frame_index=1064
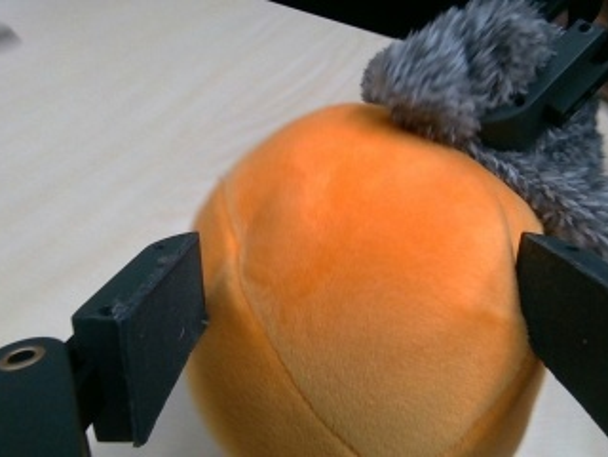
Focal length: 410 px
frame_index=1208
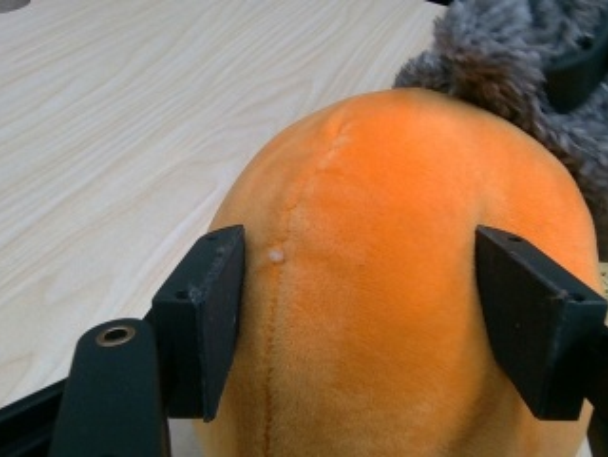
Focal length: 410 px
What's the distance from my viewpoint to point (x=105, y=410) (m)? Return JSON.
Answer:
{"answer_m": 0.050}
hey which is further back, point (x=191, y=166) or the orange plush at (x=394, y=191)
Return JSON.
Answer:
{"answer": "point (x=191, y=166)"}
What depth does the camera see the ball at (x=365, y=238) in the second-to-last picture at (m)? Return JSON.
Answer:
{"answer_m": 0.089}
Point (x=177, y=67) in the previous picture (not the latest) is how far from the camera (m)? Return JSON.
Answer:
{"answer_m": 0.352}
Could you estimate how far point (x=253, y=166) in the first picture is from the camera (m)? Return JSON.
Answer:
{"answer_m": 0.107}
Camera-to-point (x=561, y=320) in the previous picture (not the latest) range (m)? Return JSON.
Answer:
{"answer_m": 0.077}
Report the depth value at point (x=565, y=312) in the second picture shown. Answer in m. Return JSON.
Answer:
{"answer_m": 0.063}
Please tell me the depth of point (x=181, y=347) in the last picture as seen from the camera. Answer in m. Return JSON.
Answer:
{"answer_m": 0.068}
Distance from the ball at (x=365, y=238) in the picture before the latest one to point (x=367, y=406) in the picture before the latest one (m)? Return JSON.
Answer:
{"answer_m": 0.033}
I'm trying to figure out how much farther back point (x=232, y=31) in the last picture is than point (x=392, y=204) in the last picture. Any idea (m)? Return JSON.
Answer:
{"answer_m": 0.264}
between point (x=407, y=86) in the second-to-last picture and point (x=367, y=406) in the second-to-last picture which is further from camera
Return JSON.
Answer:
{"answer": "point (x=407, y=86) in the second-to-last picture"}
